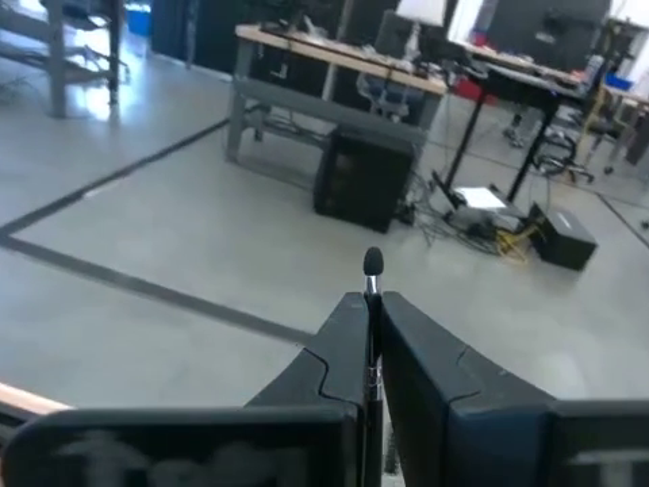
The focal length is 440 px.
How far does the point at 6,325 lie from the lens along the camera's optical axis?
139.6 centimetres

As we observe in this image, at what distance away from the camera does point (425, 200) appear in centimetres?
306.4

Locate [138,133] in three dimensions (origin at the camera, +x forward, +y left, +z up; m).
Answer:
(2.953, 1.236, 0.734)

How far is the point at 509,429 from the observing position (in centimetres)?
4.5

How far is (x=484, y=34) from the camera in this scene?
262.5 cm

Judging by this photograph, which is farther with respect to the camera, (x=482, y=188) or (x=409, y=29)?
(x=482, y=188)

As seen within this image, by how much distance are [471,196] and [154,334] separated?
2303 mm

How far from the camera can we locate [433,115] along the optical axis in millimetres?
2678

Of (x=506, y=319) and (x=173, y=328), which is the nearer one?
(x=173, y=328)

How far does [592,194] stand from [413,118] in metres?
2.656

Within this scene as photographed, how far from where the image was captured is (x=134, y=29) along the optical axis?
4.775 meters

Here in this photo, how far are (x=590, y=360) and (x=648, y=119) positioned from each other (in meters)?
4.505

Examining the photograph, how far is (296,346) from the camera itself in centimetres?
160.8

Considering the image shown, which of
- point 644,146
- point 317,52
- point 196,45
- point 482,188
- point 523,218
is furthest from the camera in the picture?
point 644,146

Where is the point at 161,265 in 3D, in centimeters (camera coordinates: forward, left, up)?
(182.2, 66.5, -9.1)

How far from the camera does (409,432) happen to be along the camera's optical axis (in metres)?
0.080

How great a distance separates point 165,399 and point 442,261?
1.626 meters

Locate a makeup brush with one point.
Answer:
(373, 276)
